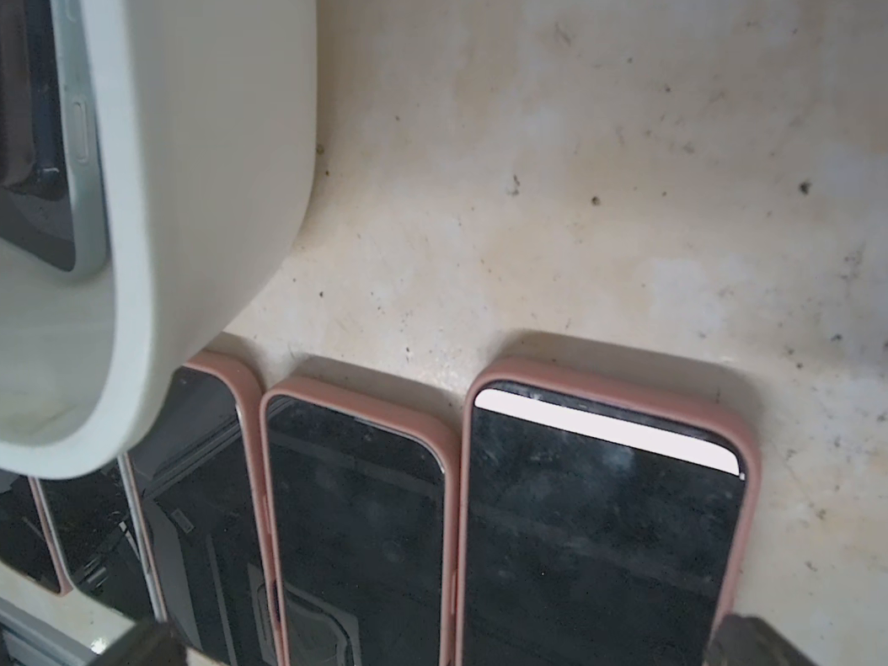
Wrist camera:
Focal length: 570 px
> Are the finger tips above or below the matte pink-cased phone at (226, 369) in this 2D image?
below
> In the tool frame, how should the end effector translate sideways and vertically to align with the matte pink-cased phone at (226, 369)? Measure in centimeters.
left 7.9, then down 2.1
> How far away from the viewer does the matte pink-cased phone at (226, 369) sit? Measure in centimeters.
19.5
